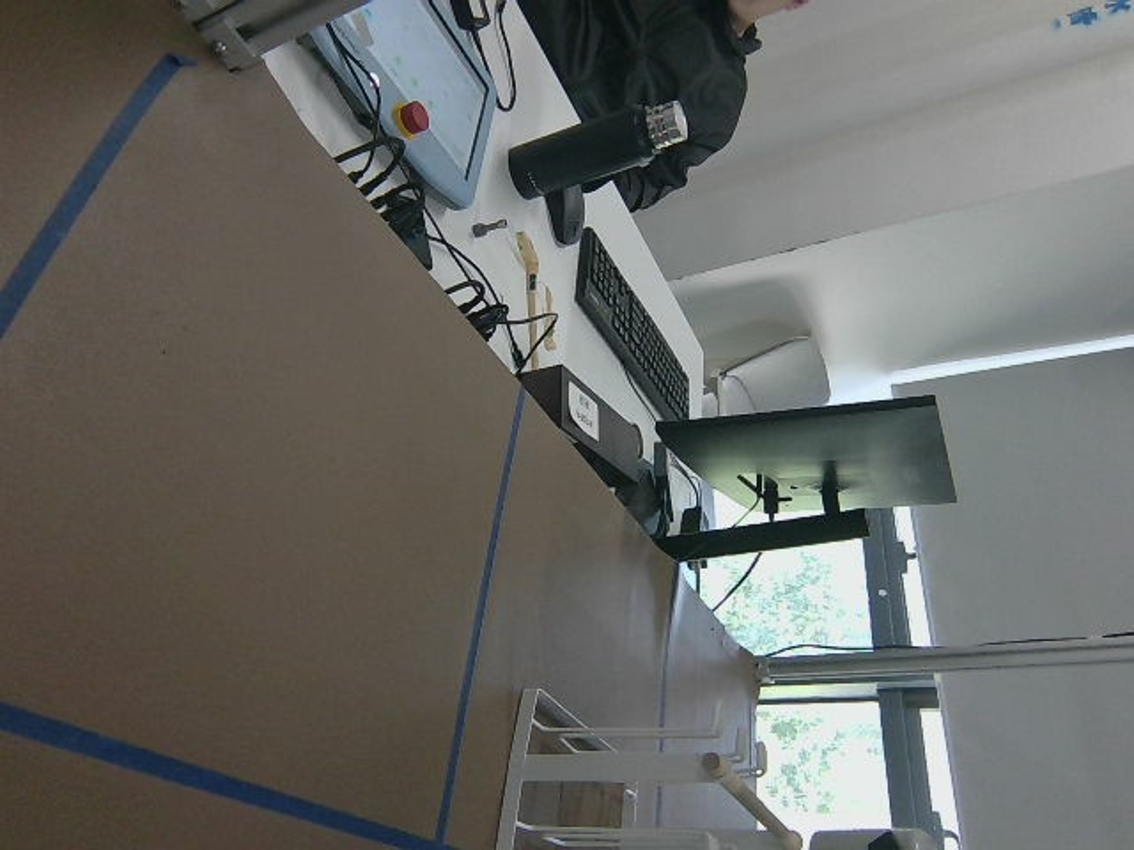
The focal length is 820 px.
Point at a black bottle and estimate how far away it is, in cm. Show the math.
Location: (596, 149)
Opposite edges: (512, 177), (685, 119)
Span in the image = sqrt((685 - 512)**2 + (177 - 119)**2) = 182 px
True span ~ 23.1 cm
Depth = focal length * true span / span in the image = 820 * 23.1 / 182 = 104.1 cm
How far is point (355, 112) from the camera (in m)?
0.777
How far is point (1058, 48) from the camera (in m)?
2.044
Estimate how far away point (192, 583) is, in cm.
42.2
